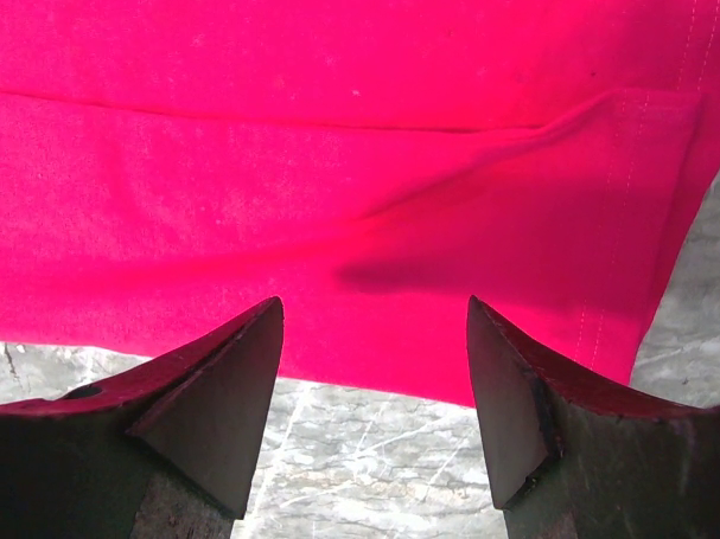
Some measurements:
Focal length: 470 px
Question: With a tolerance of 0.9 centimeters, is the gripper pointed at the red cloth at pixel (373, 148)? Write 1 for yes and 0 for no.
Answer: 0

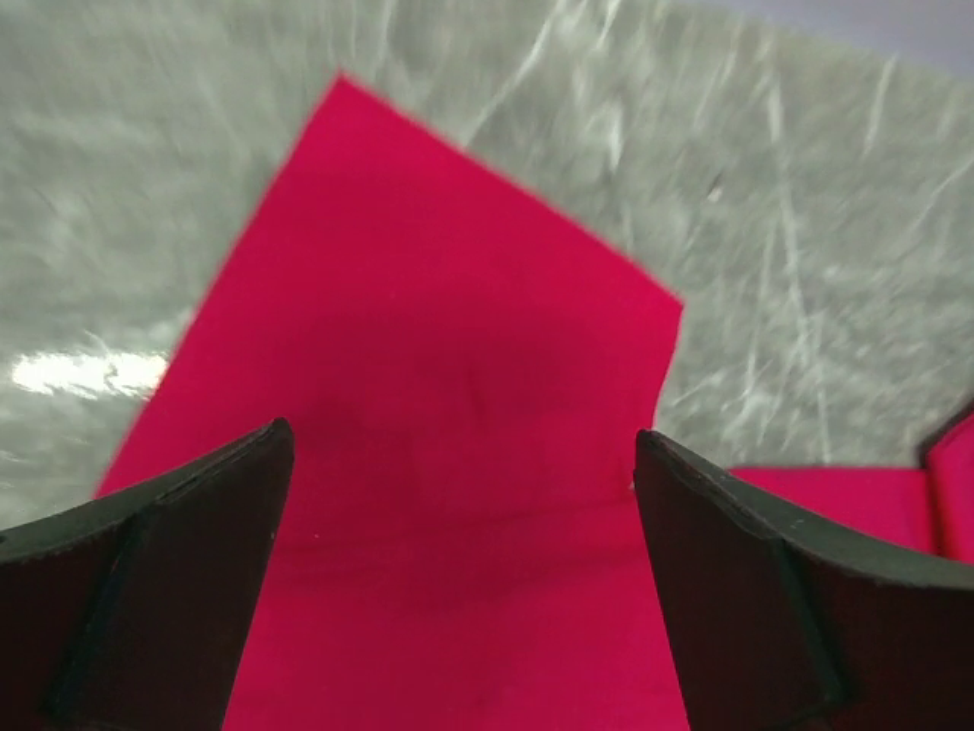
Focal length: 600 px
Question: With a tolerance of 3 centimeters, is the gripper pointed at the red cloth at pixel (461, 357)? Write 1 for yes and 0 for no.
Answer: 0

